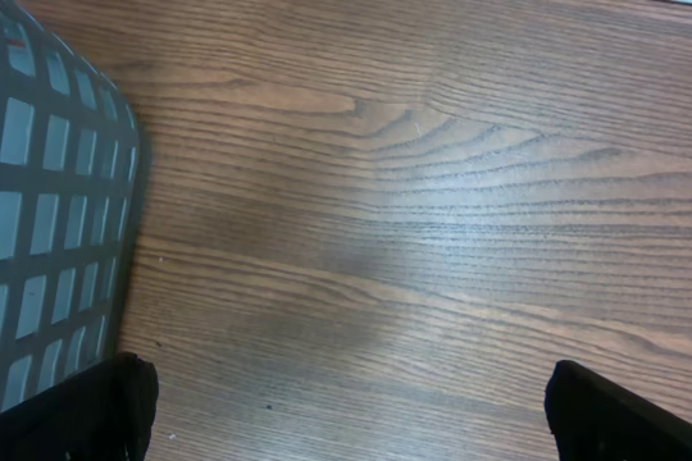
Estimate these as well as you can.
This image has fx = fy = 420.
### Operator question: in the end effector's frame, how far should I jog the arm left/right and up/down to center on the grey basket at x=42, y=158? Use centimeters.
Move the gripper 12.3 centimeters to the left and 2.5 centimeters up.

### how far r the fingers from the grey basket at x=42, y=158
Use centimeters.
Around 15.6 centimeters to the grey basket at x=42, y=158.

